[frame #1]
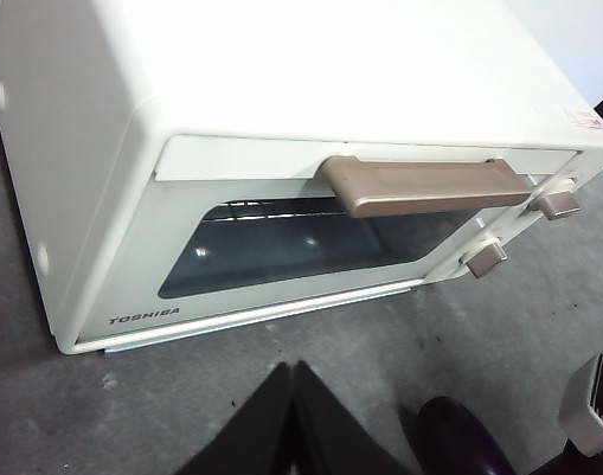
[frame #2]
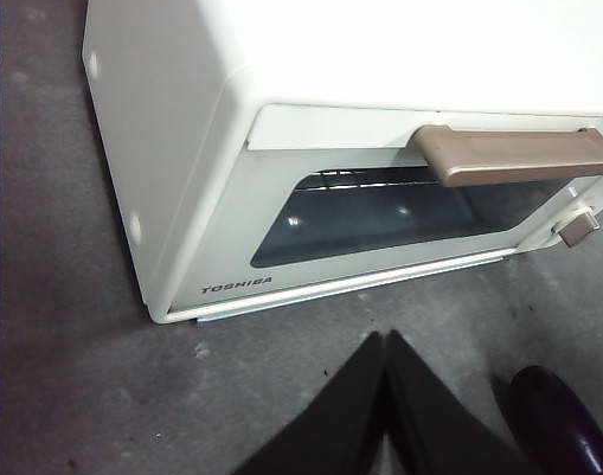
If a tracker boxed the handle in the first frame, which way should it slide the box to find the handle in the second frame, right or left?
right
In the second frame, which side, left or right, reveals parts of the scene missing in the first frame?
left
